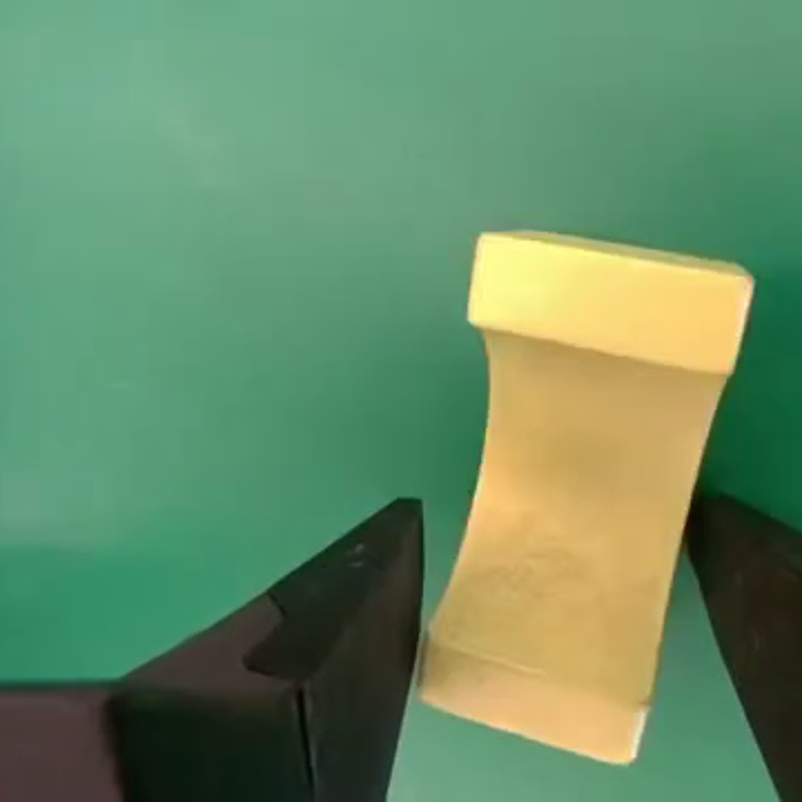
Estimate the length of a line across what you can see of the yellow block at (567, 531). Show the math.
True size ≈ 6.0 cm
Edges: (532, 738), (617, 246)
Apparent size = √((617 − 532)² + (738 − 246)²) = 499 px
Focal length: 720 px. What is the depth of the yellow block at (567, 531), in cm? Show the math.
Distance = focal length × true size ÷ apparent size = 720 × 6.0 ÷ 499 = 8.7 cm
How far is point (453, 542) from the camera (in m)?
0.116
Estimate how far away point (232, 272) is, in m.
0.116
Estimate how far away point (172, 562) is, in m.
0.137
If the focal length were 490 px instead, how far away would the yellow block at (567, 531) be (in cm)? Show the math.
Distance = focal length × true size ÷ apparent size = 490 × 6.0 ÷ 499 = 5.9 cm
